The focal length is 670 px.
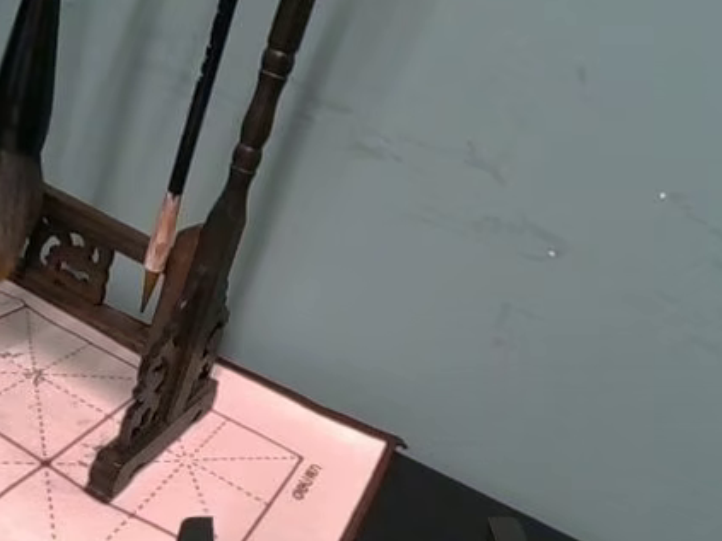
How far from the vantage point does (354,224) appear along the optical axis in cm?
41.5

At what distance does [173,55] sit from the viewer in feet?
1.348

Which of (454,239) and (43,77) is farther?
(454,239)

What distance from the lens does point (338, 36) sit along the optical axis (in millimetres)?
391

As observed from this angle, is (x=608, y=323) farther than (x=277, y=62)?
Yes

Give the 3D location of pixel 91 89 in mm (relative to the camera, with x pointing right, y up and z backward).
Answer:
(-172, 115, -427)

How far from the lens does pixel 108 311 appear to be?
0.334 m

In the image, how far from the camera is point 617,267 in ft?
1.283

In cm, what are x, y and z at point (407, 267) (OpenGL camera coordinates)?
(2.8, 0.2, -41.6)

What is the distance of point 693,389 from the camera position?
399 mm

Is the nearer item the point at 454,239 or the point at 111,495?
the point at 111,495

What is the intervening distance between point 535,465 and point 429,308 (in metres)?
0.123

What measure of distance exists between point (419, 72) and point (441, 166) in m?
0.053

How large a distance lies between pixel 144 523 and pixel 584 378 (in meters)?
0.264

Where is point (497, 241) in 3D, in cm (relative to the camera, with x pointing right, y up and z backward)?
(7.9, 1.6, -40.1)

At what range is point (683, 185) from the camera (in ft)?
1.229

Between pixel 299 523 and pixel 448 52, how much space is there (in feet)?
0.868

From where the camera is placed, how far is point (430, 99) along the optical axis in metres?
0.390

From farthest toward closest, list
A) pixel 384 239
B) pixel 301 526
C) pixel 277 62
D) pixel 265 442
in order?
pixel 384 239, pixel 265 442, pixel 301 526, pixel 277 62

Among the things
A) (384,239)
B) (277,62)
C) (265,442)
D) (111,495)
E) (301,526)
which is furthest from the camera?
(384,239)

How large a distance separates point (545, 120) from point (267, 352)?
22.3cm

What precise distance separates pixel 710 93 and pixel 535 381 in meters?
0.182

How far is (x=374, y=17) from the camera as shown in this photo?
385 mm
